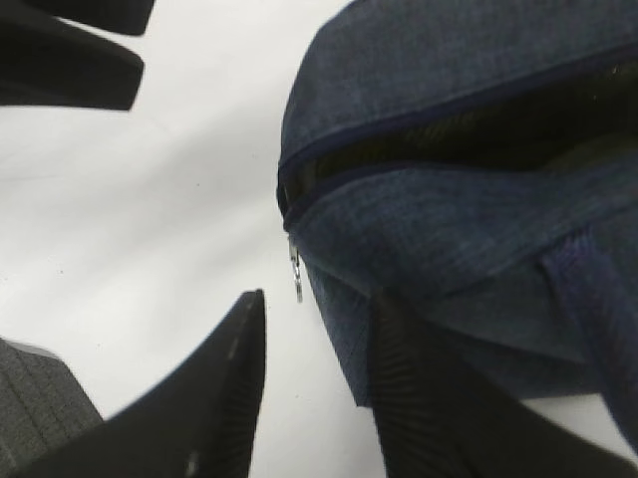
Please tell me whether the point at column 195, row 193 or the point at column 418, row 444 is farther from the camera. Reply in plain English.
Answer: The point at column 195, row 193, it's more distant.
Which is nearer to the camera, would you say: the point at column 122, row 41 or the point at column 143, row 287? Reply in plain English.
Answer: The closer one is the point at column 143, row 287.
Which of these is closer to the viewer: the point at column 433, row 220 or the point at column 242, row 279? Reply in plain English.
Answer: The point at column 433, row 220 is closest.
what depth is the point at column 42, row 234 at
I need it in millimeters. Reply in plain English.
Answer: About 354 mm from the camera.
